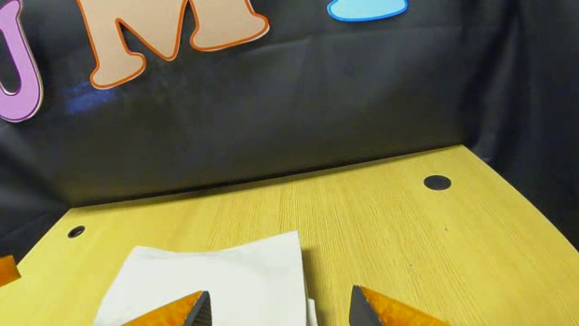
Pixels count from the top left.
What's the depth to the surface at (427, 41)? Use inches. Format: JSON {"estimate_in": 20}
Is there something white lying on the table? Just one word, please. Yes
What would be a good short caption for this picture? Gripper over a white item on a table
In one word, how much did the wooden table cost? Unknown
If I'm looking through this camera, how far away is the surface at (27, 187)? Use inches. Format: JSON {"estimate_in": 23}
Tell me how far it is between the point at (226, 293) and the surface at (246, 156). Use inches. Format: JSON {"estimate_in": 14}
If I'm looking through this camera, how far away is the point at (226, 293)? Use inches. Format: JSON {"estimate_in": 14}
